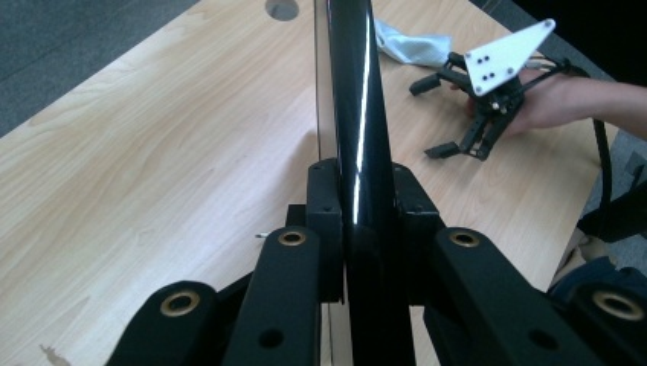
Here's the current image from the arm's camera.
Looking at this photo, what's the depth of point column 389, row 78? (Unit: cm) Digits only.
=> 47.4
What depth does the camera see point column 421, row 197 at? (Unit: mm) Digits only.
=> 88
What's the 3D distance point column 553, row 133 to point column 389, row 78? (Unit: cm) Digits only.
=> 26.2
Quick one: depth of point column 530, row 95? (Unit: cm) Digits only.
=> 39.2
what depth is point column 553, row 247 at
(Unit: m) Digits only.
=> 0.433
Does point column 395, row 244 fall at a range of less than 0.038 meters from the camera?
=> nope
